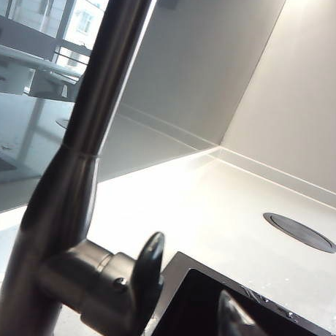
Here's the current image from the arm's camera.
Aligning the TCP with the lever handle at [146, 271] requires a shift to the right.
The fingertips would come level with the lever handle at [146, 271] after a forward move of 2.2 centimetres.
